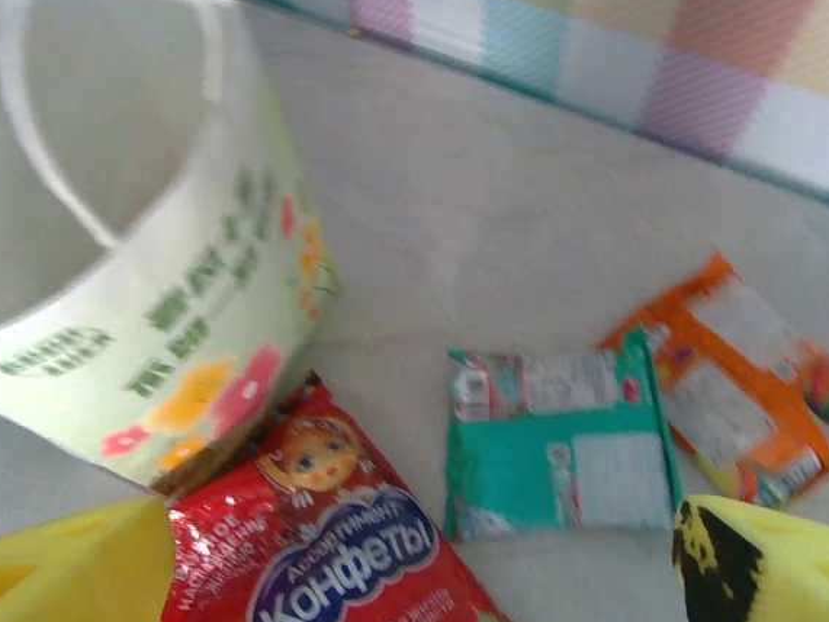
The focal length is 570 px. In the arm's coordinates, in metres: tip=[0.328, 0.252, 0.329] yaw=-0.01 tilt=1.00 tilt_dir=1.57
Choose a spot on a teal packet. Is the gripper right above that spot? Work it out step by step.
Teal packet: at (558, 448)
Going straight down, the gripper lands at: (435, 617)
Offset right in the image ≈ 0.082 m
Offset up in the image ≈ 0.096 m
Image right, in the arm's axes = (cos(yaw), sin(yaw)) = (cos(-0.01), sin(-0.01)) = (1.000, -0.010)
Image up, in the arm's axes = (-sin(yaw), cos(yaw)) = (0.010, 1.000)
Move = offset right × image right + offset up × image up = 0.082 × (1.000, -0.010) + 0.096 × (0.010, 1.000) = (0.083, 0.095) m
Goal = tip + move = (0.328, 0.252) + (0.083, 0.095) = (0.411, 0.347) m
Distance to move = √(0.083² + 0.095²) = 0.126 m
Lined up (within 0.02 m)? 0.126 ≥ 0.02, so no
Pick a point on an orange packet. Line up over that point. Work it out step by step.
Orange packet: at (746, 382)
Going straight down, the gripper lands at: (435, 617)
Offset right in the image ≈ 0.215 m
Offset up in the image ≈ 0.136 m
Image right, in the arm's axes = (cos(yaw), sin(yaw)) = (cos(-0.01), sin(-0.01)) = (1.000, -0.010)
Image up, in the arm's axes = (-sin(yaw), cos(yaw)) = (0.010, 1.000)
Move = offset right × image right + offset up × image up = 0.215 × (1.000, -0.010) + 0.136 × (0.010, 1.000) = (0.216, 0.134) m
Goal = tip + move = (0.328, 0.252) + (0.216, 0.134) = (0.544, 0.386) m
Distance to move = √(0.216² + 0.134²) = 0.254 m
Lined up already (within 0.02 m)? 0.254 ≥ 0.02, so no
